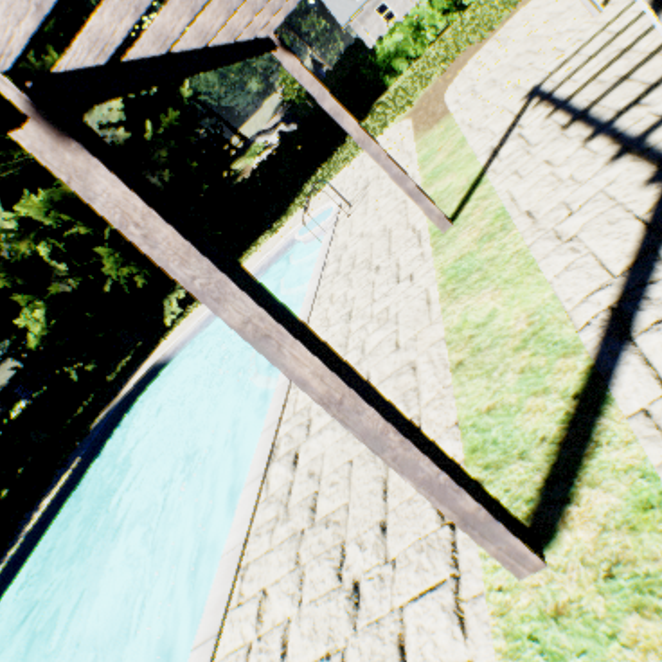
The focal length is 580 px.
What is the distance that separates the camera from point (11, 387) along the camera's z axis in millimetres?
63208

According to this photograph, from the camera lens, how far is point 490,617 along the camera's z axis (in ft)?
9.36

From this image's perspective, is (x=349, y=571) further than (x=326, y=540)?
No

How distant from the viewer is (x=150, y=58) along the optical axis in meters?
3.12

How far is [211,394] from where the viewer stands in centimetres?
1925

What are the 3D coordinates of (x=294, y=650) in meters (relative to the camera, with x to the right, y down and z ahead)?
(-0.22, 1.95, 3.81)

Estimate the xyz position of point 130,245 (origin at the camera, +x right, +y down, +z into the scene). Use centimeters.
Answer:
(-757, -333, 2170)

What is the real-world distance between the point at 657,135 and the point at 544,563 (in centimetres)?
372

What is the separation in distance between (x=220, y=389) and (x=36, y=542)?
21.1ft

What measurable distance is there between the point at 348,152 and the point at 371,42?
28000 millimetres

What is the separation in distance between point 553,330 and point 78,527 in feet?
48.8

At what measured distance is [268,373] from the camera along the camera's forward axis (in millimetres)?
15216

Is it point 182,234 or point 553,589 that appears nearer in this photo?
point 182,234

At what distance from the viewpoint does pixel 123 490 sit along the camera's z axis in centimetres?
1710

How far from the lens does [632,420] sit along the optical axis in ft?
9.67

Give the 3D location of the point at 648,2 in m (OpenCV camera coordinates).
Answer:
(3.14, -3.25, 5.31)

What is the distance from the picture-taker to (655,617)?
7.48 feet

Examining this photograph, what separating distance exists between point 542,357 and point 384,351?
2.20 m

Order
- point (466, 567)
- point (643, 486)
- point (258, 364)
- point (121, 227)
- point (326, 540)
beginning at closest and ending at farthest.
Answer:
point (121, 227), point (643, 486), point (466, 567), point (326, 540), point (258, 364)

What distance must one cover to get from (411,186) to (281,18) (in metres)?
2.36

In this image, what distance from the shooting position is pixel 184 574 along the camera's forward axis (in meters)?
12.1

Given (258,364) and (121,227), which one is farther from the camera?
(258,364)

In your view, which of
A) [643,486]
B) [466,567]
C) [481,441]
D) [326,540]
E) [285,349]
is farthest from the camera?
[326,540]
